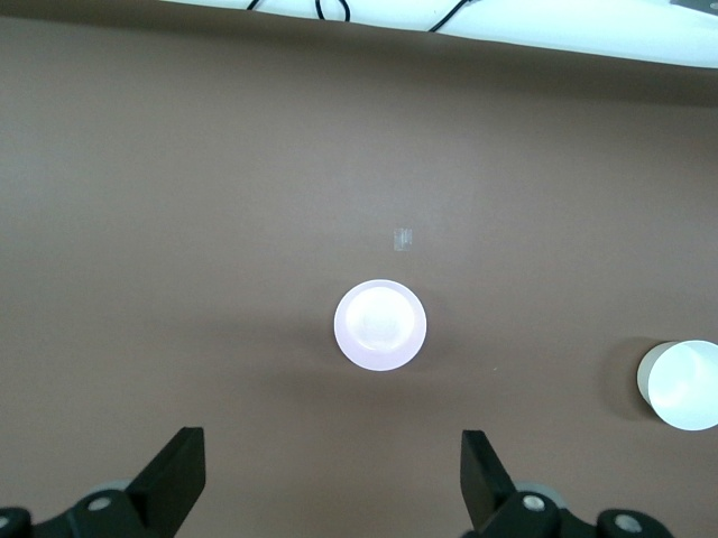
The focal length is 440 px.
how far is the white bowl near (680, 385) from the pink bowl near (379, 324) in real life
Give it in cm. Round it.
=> 40
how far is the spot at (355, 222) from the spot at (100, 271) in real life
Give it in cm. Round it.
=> 36
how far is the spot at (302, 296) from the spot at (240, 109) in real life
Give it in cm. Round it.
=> 27
